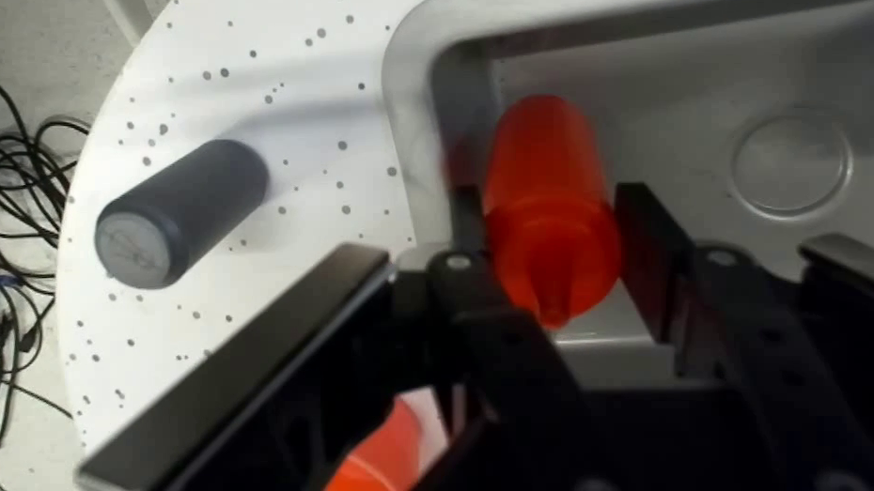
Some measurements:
<question>In a mirrored copy of the camera image, which side of the red bottle @ (547,210) would the dark gray cylinder @ (163,224) appear on: right or left?</question>
<answer>right</answer>
<question>If this picture were rotated 180 degrees, would the red bottle @ (547,210) end up to the right or left of the dark gray cylinder @ (163,224)?</question>
<answer>left</answer>
